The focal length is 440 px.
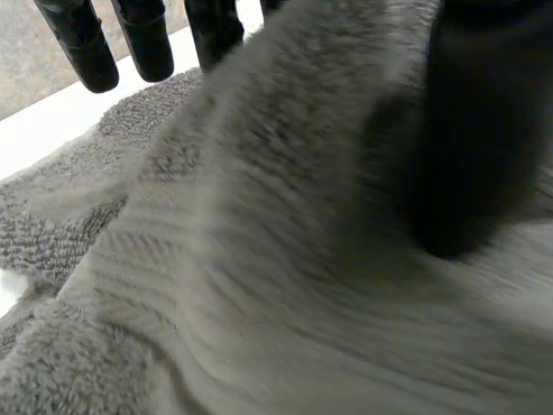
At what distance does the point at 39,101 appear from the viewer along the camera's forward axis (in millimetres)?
559

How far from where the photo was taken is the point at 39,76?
0.551 meters

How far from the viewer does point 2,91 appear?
0.543 m

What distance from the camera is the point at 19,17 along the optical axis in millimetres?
516

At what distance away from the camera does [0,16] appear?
0.508 m

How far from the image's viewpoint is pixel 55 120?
1.555 ft

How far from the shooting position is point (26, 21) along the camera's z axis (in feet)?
1.707

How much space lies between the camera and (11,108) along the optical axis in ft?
1.817

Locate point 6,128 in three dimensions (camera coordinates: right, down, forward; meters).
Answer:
(-0.317, -0.093, 0.517)

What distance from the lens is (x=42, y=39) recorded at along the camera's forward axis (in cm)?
53.5
